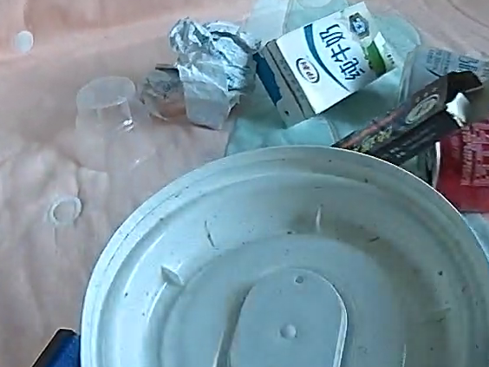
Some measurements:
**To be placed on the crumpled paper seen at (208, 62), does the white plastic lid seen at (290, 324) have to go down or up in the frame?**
up

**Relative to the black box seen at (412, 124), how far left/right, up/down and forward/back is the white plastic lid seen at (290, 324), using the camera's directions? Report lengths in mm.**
left by 71 mm / down by 67 mm / back by 180 mm

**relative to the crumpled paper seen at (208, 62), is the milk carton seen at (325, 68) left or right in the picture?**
right

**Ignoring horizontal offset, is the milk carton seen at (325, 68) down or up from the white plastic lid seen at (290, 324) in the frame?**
up

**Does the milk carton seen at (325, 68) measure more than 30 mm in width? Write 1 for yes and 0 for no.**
1

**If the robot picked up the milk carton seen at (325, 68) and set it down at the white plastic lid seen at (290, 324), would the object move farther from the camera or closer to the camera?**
closer

